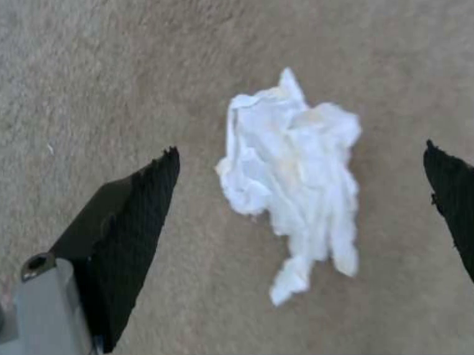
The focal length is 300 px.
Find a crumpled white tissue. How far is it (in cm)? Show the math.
Position in the image: (294, 177)
Edge pixels: (231, 206), (349, 160)
Span in pixels = sqrt((349 - 231)**2 + (206 - 160)**2) = 127 px
Actual span ~ 8.4 cm
Depth = focal length * actual span / span in pixels = 300 * 8.4 / 127 = 19.8 cm
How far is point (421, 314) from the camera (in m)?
0.202
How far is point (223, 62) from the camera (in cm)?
21.4
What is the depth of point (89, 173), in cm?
20.7
